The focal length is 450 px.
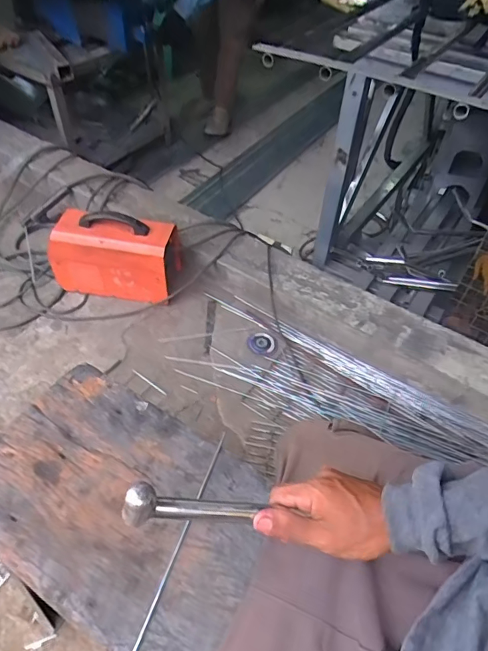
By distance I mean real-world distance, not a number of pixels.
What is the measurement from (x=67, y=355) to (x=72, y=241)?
0.300m

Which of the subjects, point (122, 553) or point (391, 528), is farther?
point (122, 553)

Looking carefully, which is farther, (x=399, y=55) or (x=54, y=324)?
(x=54, y=324)

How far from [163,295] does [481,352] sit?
32.75 inches

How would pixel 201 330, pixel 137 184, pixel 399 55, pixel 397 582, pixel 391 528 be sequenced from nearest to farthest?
pixel 391 528
pixel 397 582
pixel 399 55
pixel 201 330
pixel 137 184

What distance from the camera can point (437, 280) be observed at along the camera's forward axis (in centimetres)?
143.2

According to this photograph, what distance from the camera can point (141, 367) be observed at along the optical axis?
116.6 cm

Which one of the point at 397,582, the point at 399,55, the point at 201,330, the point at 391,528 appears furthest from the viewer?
the point at 201,330

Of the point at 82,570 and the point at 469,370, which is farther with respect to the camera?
the point at 469,370

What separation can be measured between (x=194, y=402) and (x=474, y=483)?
0.804 meters

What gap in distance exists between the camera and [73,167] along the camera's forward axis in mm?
1557

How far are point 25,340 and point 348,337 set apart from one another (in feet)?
2.818

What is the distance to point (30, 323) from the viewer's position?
1267 mm

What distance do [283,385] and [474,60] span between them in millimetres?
825

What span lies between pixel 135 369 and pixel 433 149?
78.30 inches

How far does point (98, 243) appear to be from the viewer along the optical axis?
47.00 inches

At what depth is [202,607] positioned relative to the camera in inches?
19.13

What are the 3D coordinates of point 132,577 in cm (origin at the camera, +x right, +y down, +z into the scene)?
(-12.4, 28.1, 50.4)

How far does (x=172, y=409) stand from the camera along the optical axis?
3.616 ft

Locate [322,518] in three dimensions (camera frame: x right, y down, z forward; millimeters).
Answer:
(70, 170, 401)

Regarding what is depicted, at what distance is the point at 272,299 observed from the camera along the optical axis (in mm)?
1256

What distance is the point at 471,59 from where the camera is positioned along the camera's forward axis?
948 millimetres

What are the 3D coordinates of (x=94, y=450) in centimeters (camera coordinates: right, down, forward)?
(-19.9, 16.6, 60.2)
